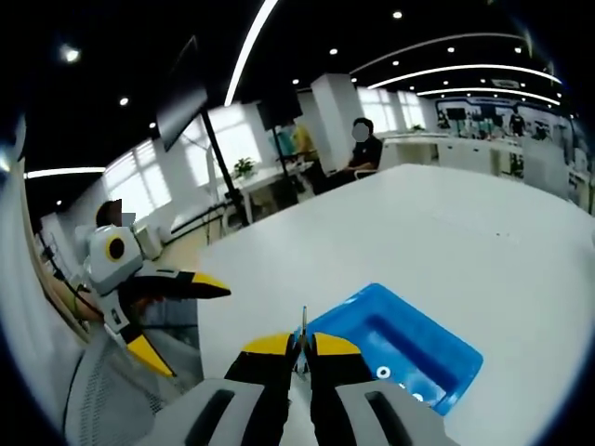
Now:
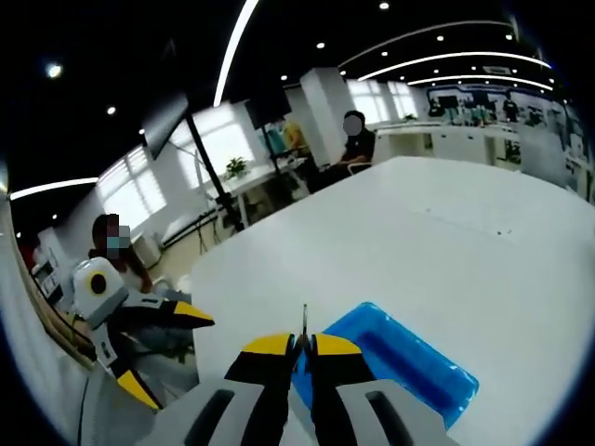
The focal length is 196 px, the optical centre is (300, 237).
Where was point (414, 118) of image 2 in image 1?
[421, 129]
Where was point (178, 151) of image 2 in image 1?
[187, 148]
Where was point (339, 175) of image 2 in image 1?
[346, 179]
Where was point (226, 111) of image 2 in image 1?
[237, 111]
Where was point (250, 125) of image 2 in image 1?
[260, 126]
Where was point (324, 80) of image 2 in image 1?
[335, 86]
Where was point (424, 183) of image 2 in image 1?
[428, 189]
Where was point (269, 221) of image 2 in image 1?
[277, 217]
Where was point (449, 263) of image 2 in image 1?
[450, 259]
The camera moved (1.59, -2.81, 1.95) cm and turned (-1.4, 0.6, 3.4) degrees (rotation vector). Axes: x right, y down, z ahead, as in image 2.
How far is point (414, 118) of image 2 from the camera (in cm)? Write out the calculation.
Same point in image 1: (421, 129)
Lens distortion: too large to triangulate
Estimated depth: about 390.9 cm
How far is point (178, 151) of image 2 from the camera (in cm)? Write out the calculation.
Same point in image 1: (187, 148)
Lens distortion: too large to triangulate
Estimated depth: about 307.1 cm
